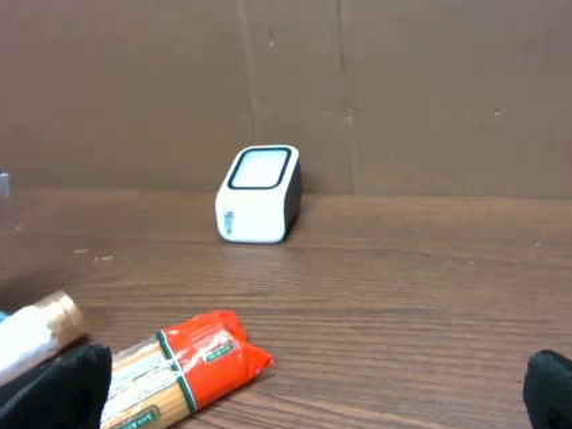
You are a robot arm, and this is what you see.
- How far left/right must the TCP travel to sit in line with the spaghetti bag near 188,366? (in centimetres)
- Left 9.5 cm.
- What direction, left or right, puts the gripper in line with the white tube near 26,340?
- Left.
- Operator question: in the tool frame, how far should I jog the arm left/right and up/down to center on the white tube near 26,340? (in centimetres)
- Left 24.3 cm / down 17.7 cm.
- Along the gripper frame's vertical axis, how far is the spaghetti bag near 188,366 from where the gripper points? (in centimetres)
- Down 16.4 cm.
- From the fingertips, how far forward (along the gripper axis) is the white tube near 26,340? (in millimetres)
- Approx. 209 mm.
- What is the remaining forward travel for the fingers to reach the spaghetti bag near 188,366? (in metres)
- Approx. 0.168 m.
